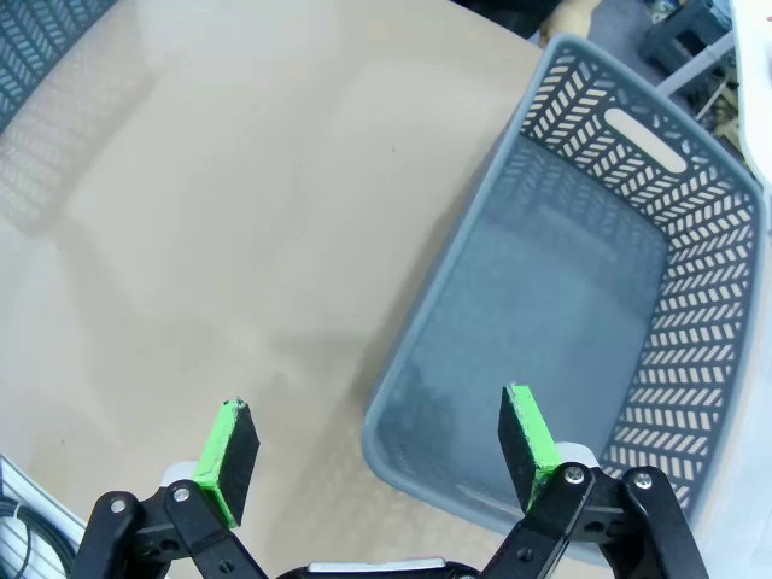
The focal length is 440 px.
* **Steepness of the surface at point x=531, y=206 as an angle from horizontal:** 0 deg
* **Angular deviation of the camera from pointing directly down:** 13 deg
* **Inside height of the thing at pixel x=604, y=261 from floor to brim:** 12.2 centimeters
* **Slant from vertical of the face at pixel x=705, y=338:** 1 deg
